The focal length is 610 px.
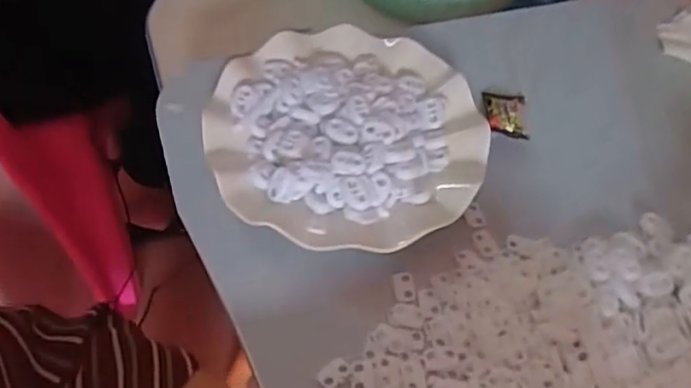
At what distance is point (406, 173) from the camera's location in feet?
1.250

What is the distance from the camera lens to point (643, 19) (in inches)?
20.08

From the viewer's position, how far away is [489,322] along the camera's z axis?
1.131 ft

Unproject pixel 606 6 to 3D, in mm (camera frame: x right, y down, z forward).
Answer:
(223, -160, 523)

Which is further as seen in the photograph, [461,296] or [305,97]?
[305,97]

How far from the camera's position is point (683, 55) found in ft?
1.624

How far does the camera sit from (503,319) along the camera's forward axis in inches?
13.59

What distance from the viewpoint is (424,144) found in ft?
1.304

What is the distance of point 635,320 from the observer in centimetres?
34.9

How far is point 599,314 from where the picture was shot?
349mm

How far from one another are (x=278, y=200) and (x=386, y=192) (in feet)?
0.217

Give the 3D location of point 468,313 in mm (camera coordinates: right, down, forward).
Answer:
(70, 68, 349)

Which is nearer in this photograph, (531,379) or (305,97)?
(531,379)

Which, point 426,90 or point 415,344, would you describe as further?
point 426,90

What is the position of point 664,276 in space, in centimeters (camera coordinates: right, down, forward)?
(18.8, 4.9, 36.1)

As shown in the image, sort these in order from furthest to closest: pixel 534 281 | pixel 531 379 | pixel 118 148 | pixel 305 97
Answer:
pixel 118 148, pixel 305 97, pixel 534 281, pixel 531 379

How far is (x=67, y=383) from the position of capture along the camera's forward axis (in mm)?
289

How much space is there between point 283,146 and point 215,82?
69mm

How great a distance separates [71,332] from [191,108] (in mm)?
180

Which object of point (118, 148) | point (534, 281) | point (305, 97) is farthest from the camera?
point (118, 148)

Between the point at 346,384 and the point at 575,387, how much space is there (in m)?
0.121

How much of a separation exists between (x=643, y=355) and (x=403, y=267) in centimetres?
14.0

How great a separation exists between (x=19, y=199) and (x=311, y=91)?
0.595 m
